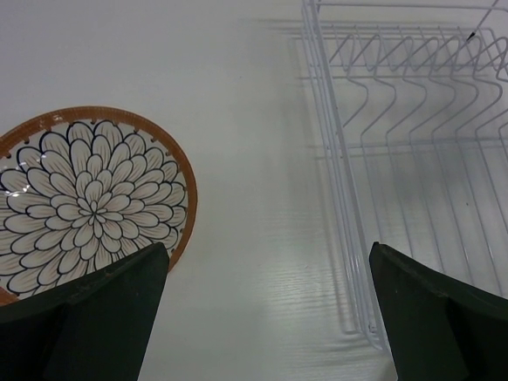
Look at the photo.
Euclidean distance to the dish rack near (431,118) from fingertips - 372mm.
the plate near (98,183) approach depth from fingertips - 159mm.
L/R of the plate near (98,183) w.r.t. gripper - Left.
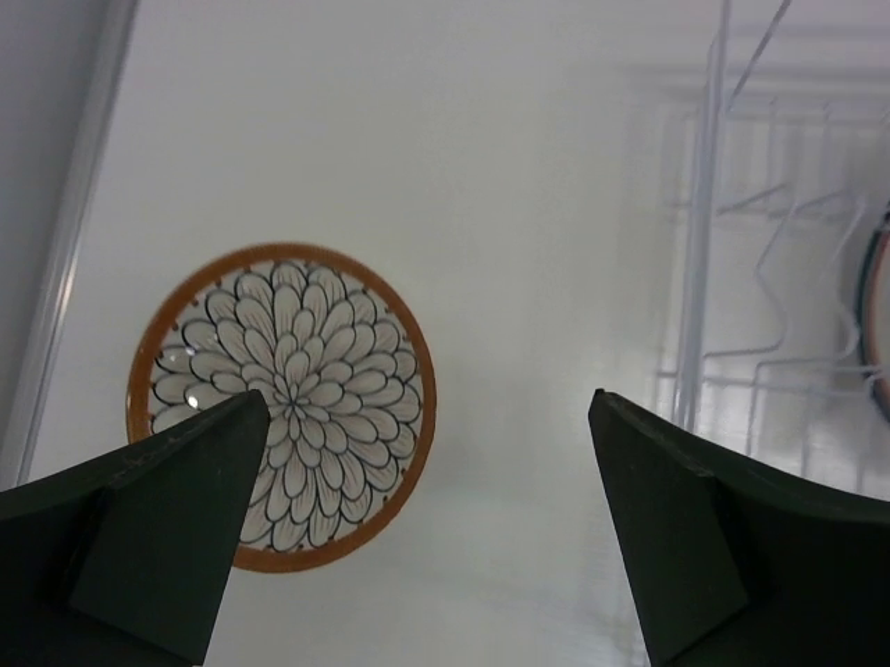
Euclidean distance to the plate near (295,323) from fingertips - 239mm.
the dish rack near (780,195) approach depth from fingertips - 204mm.
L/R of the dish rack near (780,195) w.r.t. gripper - Right.
